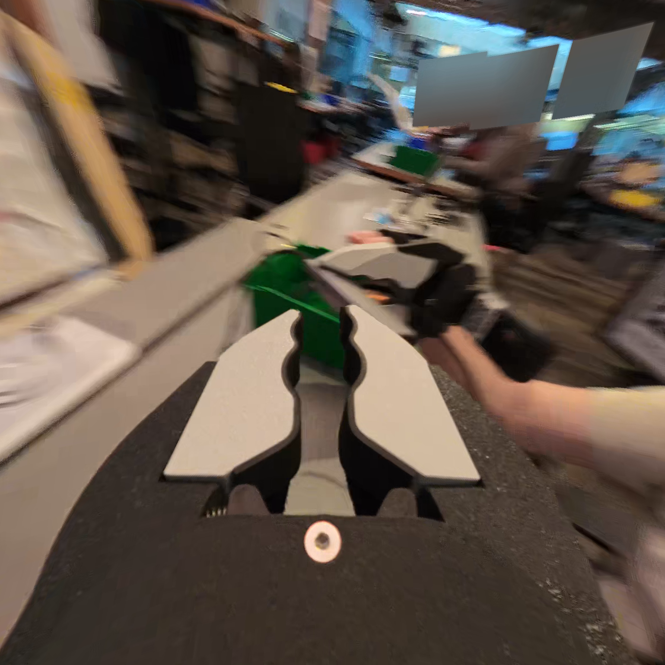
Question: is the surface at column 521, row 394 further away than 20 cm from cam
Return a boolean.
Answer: true

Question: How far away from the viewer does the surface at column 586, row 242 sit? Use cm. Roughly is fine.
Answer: 417 cm

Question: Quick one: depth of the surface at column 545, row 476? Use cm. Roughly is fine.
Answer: 56 cm

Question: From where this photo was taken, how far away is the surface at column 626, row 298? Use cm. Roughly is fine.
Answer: 74 cm

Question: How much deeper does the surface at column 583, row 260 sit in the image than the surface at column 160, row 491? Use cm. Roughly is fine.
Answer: 375 cm

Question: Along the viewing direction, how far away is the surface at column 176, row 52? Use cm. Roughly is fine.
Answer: 210 cm

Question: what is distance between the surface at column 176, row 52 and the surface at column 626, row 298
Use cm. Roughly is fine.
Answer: 297 cm

